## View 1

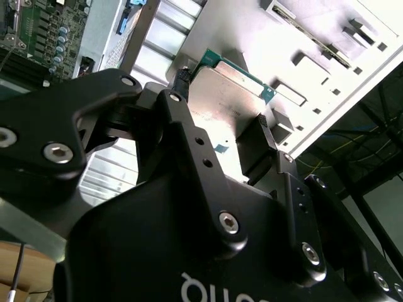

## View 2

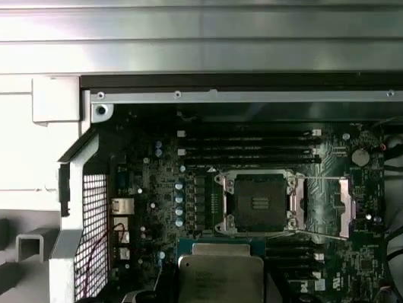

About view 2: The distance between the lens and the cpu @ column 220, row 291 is 14.1 cm.
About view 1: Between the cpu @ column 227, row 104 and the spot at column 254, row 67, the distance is 23.8 cm.
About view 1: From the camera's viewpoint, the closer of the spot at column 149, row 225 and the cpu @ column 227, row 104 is the spot at column 149, row 225.
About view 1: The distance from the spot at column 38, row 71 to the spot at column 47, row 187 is 35.3 cm.
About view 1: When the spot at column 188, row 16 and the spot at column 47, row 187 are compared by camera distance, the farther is the spot at column 188, row 16.
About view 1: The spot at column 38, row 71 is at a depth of 33.8 cm.
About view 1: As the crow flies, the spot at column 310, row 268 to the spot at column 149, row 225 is 4.7 cm.
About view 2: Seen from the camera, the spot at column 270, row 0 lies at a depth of 37.1 cm.
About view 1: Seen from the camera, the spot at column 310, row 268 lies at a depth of 7.0 cm.
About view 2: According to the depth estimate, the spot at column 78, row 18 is 37.3 cm from the camera.
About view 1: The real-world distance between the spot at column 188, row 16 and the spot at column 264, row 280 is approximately 32.3 cm.
